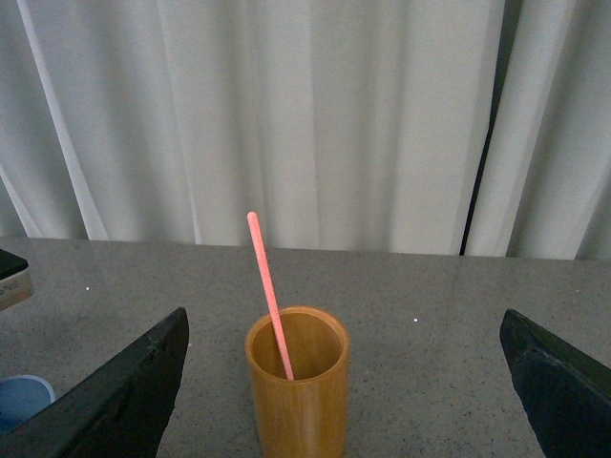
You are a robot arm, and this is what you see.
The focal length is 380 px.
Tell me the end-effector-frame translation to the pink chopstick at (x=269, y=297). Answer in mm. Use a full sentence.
The TCP reaches the pink chopstick at (x=269, y=297) after a tool-frame translation of 38 millimetres left, 128 millimetres down and 164 millimetres forward.
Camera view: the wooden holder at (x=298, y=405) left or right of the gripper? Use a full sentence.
In this image, the wooden holder at (x=298, y=405) sits on the gripper's left.
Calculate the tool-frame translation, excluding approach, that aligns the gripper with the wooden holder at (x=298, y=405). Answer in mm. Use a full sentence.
The sideways and vertical offset from the gripper's axis to the wooden holder at (x=298, y=405) is 14 millimetres left and 169 millimetres down.
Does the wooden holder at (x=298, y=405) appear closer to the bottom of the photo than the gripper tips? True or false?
True.
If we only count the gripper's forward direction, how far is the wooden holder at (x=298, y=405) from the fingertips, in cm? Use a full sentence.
The forward distance from the fingertips along the approach axis to the wooden holder at (x=298, y=405) is 9.4 centimetres.
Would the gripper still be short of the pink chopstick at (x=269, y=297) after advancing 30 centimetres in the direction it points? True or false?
false
